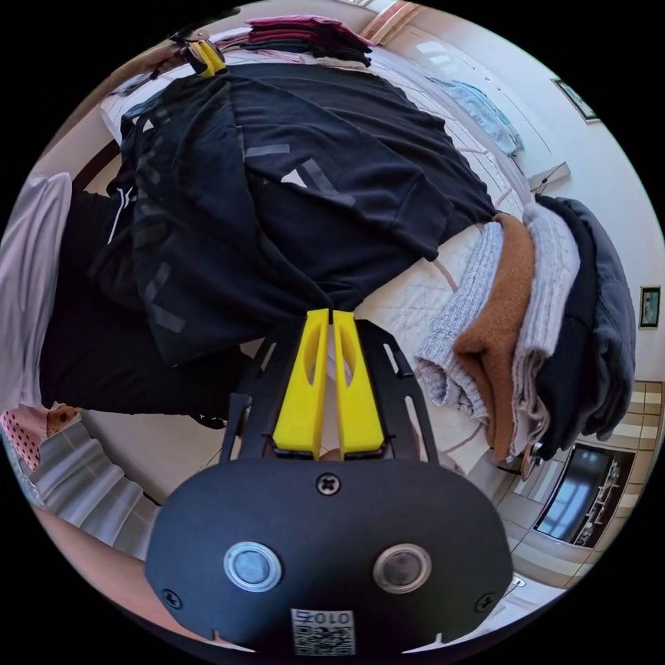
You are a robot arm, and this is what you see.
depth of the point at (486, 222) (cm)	32.1
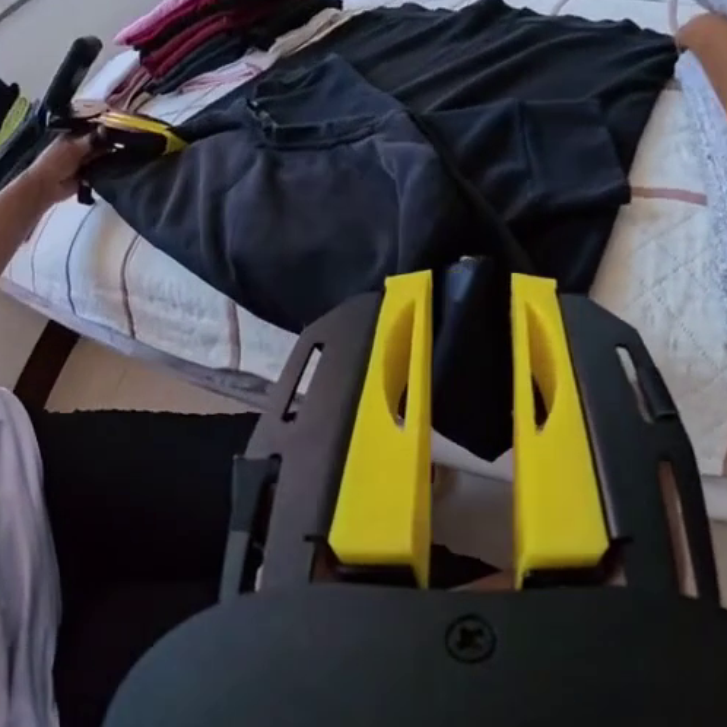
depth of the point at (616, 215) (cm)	24.1
